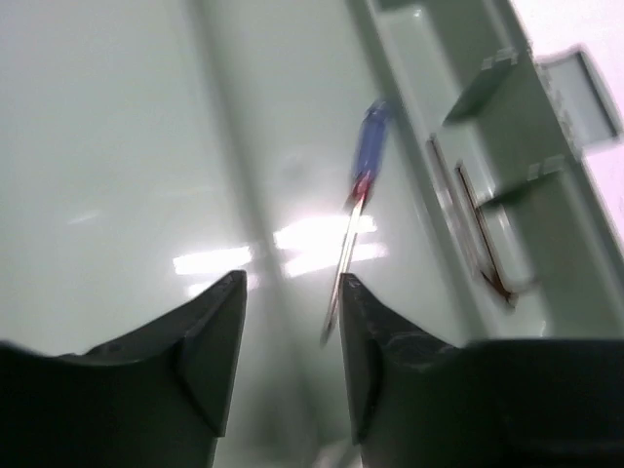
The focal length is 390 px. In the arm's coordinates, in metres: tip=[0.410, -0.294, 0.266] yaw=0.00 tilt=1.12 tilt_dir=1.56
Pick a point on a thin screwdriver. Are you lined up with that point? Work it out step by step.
Thin screwdriver: at (373, 131)
Going straight down, the gripper lands at: (301, 298)
Gap right in the picture ≈ 0.048 m
Gap up in the picture ≈ 0.115 m
Picture right, in the arm's axes = (cos(yaw), sin(yaw)) = (cos(0.00), sin(0.00)) = (1.000, 0.000)
Picture up, in the arm's axes = (-sin(yaw), cos(yaw)) = (0.000, 1.000)
Move = gap right · picture right + gap up · picture up = 0.048 · (1.000, 0.000) + 0.115 · (0.000, 1.000) = (0.048, 0.115) m
Goal = tip + move = (0.410, -0.294) + (0.048, 0.115) = (0.458, -0.179) m
Distance to move = √(0.048² + 0.115²) = 0.125 m
Lined up (within 0.02 m)? 0.125 ≥ 0.02, so no
